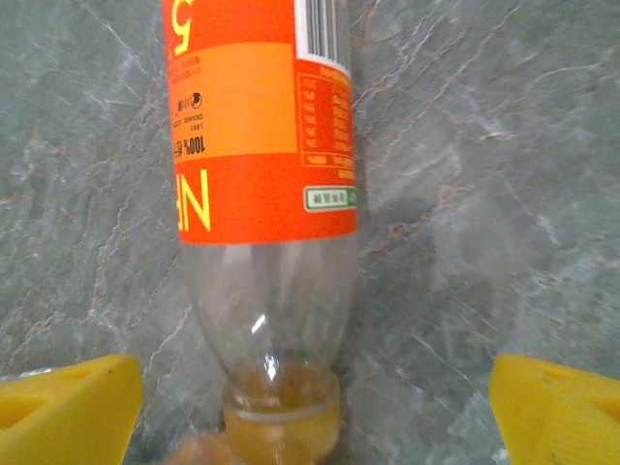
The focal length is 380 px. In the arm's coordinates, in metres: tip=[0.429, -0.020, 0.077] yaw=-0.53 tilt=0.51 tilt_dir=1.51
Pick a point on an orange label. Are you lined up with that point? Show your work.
Orange label: at (262, 174)
Spot straight below the gripper: (338, 337)
Error right in the picture ≈ -0.015 m
Error up in the picture ≈ 0.049 m
Picture right, in the arm's axes = (cos(yaw), sin(yaw)) = (cos(-0.53), sin(-0.53)) = (0.863, -0.506)
Picture up, in the arm's axes = (-sin(yaw), cos(yaw)) = (0.506, 0.863)
Move = error right × picture right + error up × picture up = -0.015 × (0.863, -0.506) + 0.049 × (0.506, 0.863) = (0.012, 0.050) m
Goal = tip + move = (0.429, -0.020) + (0.012, 0.050) = (0.441, 0.030) m
Length of the move = √(0.012² + 0.050²) = 0.051 m
Lined up (within 0.02 m)? 0.051 ≥ 0.02, so no
